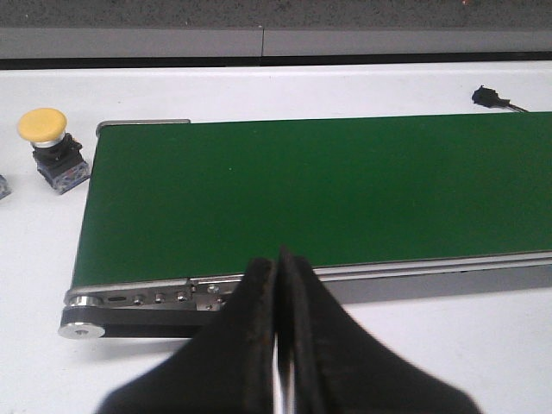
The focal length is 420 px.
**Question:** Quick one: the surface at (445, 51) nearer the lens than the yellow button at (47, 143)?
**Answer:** no

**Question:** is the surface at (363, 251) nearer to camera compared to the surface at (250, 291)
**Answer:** no

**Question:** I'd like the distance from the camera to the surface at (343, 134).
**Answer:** Its depth is about 38.2 centimeters.

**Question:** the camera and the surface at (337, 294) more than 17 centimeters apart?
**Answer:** yes

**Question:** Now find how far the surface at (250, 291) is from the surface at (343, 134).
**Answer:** 30.1 centimeters

